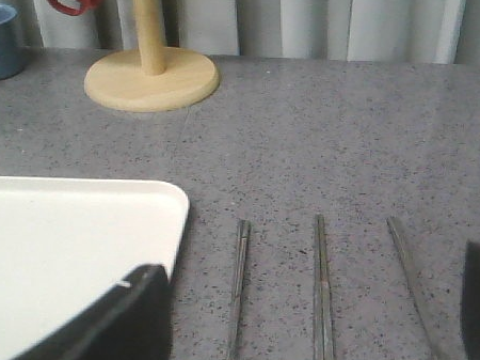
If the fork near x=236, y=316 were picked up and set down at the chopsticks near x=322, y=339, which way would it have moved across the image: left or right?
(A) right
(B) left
(A)
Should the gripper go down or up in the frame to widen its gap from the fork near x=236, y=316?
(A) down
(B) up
(B)
